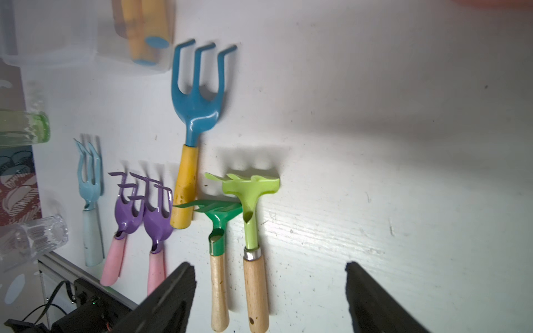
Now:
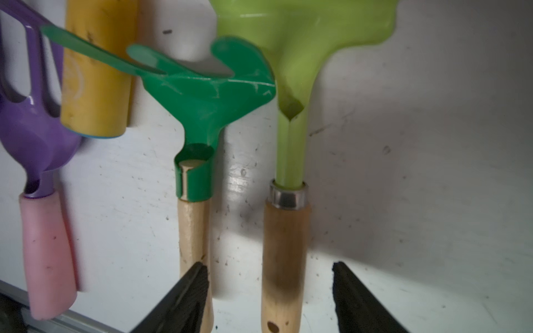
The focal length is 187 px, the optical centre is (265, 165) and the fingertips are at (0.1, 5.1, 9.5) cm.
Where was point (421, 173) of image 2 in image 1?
[308, 242]
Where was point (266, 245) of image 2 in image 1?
[245, 276]
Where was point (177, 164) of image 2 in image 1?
[209, 239]
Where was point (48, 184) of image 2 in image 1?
[160, 246]
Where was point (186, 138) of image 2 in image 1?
[213, 226]
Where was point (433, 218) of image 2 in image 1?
[320, 264]
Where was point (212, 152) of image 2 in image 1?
[223, 232]
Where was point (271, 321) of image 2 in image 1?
[250, 317]
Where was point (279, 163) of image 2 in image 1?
[246, 239]
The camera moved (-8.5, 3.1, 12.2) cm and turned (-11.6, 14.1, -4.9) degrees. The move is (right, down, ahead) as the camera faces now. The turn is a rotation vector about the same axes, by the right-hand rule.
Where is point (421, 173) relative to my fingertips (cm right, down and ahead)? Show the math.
In image 1: (308, 242)
Lens distortion: small
Without the rotation = (308, 242) rotated by (11.6, -14.1, 4.9) degrees = (255, 201)
Shift in x = 255 - 421 = -166 px
Pixels from centre = 255 - 265 = -10 px
Depth = (focal length × move right - pixels from centre × move ahead) / shift = (187 × (-8.5) - (-10) × 12.2) / (-166) = (-1589.5 - (-122)) / (-166) = -1467.5 / (-166) = 8.8 cm
Right of the camera = (x - centre x) × depth / focal length = (421 - 265) × 8.8 / 187 = 7.3 cm
Down from the camera = (y - centre y) × depth / focal length = (173 - 165) × 8.8 / 187 = 0.4 cm
From the fingertips = (right, down, depth) - fingertips = (7.3, 0.4, 8.8) - (0.1, 5.1, 9.5) = (7.2, -4.7, -0.7) cm
Between the fingers? no
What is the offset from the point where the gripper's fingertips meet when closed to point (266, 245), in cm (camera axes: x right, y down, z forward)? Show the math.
In image 1: (245, 276)
Lens distortion: small
Without the rotation = (245, 276) rotated by (11.6, -14.1, 4.9) degrees = (193, 231)
Shift in x = 193 - 266 = -73 px
Pixels from centre = 193 - 265 = -72 px
Depth = (focal length × move right - pixels from centre × move ahead) / shift = (187 × (-8.5) - (-72) × 12.2) / (-73) = (-1589.5 - (-878.4)) / (-73) = -711.1 / (-73) = 9.7 cm
Right of the camera ≈ 0.1 cm
Down from the camera ≈ 3.9 cm
From the fingertips = (right, down, depth) - fingertips = (0.1, 3.9, 9.7) - (0.1, 5.1, 9.5) = (0.0, -1.2, 0.2) cm
Between the fingers? maybe
